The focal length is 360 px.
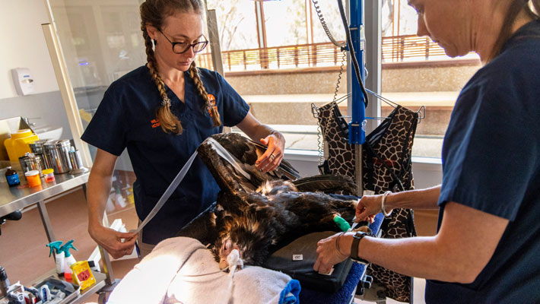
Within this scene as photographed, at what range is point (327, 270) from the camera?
0.92m

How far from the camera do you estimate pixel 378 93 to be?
2.41 meters

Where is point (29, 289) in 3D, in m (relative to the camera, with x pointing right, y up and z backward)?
(-1.32, -0.75, -1.95)

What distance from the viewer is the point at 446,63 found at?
238 cm

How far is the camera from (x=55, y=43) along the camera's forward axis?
90.9 inches

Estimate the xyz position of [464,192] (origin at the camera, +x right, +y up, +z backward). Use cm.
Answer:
(32, -7, -59)

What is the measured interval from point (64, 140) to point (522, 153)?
230 centimetres

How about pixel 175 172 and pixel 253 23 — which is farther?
pixel 253 23

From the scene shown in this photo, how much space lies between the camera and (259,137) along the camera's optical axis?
5.08 feet

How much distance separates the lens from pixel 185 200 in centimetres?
132

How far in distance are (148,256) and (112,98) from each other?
0.61 meters

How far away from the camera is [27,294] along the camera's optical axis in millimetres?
1887

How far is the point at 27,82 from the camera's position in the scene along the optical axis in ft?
11.8

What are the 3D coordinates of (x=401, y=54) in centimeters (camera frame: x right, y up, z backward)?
(91, 67, -245)

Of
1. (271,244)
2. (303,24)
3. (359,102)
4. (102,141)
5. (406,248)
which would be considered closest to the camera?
(406,248)

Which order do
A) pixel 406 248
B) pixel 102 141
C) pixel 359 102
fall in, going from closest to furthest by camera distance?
pixel 406 248 < pixel 102 141 < pixel 359 102

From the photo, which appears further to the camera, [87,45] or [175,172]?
[87,45]

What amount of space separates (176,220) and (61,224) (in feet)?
8.85

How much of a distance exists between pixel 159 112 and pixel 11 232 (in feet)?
10.0

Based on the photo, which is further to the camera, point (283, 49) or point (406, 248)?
point (283, 49)

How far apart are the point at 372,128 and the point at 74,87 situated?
7.50 feet

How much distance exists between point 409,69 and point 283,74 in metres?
1.04

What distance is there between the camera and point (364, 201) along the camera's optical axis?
44.3 inches
